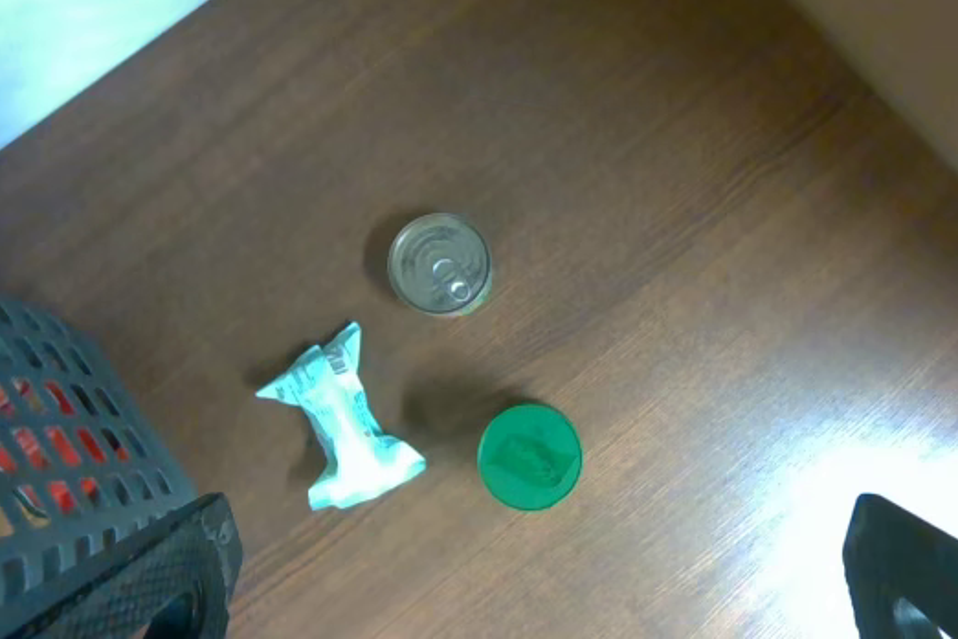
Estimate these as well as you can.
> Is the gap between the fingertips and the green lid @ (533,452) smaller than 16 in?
yep
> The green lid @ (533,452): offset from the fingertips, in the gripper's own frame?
0.4 in to the left, 6.5 in down, 9.0 in forward
